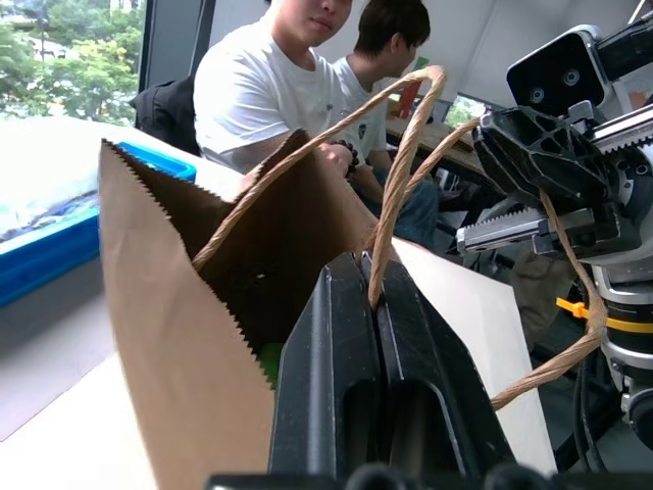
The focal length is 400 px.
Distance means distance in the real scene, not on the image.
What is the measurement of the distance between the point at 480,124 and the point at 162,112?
924 mm

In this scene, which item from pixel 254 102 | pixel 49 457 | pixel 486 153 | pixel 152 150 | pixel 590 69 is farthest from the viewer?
pixel 254 102

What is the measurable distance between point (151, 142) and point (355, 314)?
2.658 ft

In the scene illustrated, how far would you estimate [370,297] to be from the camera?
73mm

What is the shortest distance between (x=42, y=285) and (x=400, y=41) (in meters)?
1.082

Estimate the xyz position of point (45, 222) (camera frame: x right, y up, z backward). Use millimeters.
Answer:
(-253, 23, -357)

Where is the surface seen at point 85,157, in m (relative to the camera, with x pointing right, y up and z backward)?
(-0.250, 0.093, -0.412)

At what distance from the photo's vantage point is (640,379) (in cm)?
26.8

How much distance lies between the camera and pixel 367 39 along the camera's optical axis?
1.138 m

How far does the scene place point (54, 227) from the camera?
1.185 feet

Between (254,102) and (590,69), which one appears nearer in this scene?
(590,69)

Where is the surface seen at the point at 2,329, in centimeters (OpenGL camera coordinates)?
(-26.8, -6.7, -32.8)

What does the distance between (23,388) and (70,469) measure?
80 mm

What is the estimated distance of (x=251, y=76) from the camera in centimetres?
88.4

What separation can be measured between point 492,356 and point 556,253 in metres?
0.342

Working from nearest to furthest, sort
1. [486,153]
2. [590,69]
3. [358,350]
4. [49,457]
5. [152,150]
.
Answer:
[358,350] → [486,153] → [590,69] → [49,457] → [152,150]

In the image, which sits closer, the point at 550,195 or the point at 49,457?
the point at 550,195

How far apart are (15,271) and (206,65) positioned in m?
0.683

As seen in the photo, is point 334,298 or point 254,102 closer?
point 334,298

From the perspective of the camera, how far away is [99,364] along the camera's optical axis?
326 mm

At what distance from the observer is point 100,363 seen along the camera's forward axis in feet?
1.073

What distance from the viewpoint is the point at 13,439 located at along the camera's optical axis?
0.856ft

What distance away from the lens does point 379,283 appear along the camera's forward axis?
7.5 cm
